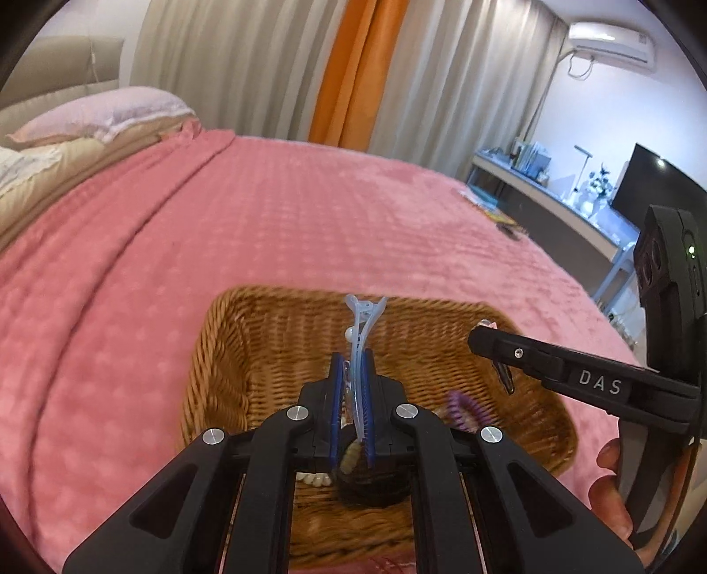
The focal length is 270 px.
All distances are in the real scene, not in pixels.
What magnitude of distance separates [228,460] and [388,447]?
0.046 m

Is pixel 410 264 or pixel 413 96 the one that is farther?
pixel 413 96

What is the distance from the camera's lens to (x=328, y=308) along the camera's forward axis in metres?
0.221

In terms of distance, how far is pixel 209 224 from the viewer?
14.39 inches

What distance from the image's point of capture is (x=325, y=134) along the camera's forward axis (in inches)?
61.58

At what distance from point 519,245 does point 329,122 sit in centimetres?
142.0

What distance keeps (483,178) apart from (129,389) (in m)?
2.413

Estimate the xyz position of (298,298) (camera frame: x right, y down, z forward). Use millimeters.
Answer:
(-43, 4, 211)

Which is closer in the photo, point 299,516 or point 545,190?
point 299,516

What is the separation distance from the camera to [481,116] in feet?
5.294

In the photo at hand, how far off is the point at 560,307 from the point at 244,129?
1834mm

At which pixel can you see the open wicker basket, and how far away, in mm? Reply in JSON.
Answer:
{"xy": [207, 353], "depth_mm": 148}

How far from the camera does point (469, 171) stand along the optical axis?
75.09 inches

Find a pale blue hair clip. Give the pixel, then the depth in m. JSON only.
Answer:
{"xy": [359, 335], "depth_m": 0.133}

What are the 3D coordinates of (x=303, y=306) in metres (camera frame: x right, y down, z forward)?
(-0.040, 0.011, 0.215)

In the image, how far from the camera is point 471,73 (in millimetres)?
1378

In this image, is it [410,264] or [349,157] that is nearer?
[410,264]

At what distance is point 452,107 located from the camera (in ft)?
5.057

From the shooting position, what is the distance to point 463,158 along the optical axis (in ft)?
5.989

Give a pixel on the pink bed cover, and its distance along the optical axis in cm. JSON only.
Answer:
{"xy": [221, 211], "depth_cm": 40.5}
